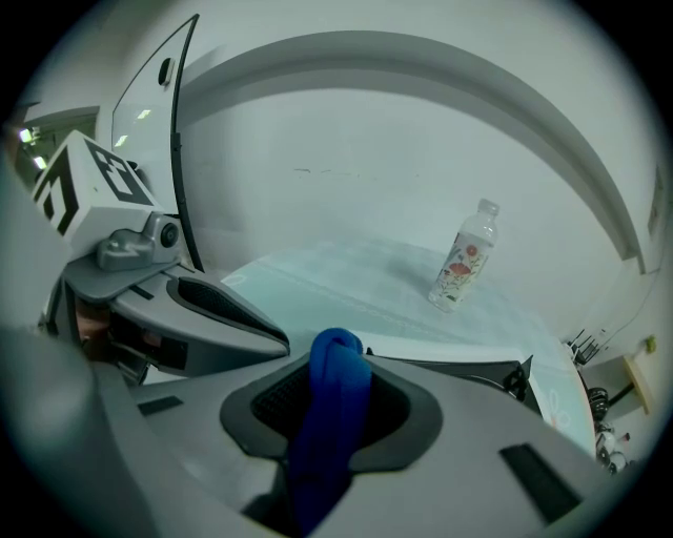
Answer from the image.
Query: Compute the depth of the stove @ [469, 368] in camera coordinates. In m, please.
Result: Around 0.11 metres
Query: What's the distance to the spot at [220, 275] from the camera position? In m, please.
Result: Around 1.03 metres
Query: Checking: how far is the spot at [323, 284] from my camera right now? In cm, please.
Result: Around 35 centimetres
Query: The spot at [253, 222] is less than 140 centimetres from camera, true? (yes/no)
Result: Yes
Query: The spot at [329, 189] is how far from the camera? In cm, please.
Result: Around 60 centimetres
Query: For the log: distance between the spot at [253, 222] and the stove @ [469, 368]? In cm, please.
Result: Around 92 centimetres
